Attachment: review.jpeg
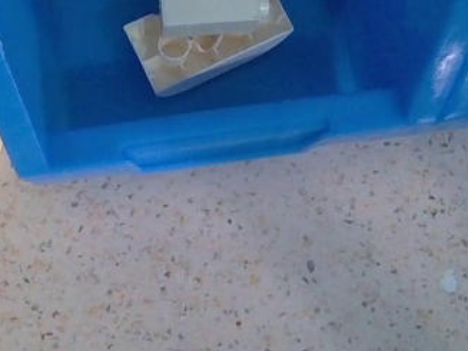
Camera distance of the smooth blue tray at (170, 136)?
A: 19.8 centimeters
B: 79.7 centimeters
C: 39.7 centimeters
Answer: A
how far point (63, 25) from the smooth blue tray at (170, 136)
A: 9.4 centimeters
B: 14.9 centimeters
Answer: A
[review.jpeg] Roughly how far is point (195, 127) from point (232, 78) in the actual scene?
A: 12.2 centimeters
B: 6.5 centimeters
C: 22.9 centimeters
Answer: B
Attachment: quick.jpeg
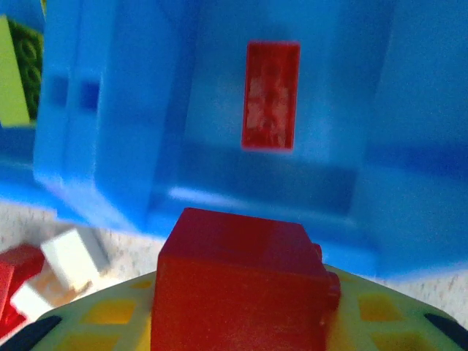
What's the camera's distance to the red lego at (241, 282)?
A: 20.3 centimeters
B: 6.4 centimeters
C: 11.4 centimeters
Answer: B
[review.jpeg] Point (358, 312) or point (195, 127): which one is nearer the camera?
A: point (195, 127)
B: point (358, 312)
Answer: A
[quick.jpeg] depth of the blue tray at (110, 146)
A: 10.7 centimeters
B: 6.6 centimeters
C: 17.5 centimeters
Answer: A
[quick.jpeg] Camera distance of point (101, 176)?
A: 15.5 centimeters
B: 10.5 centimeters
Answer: B
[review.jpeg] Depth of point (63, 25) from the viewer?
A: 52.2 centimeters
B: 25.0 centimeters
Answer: B
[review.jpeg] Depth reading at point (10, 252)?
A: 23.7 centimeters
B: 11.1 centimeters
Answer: A
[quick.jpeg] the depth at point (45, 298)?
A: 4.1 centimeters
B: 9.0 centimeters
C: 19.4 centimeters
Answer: C
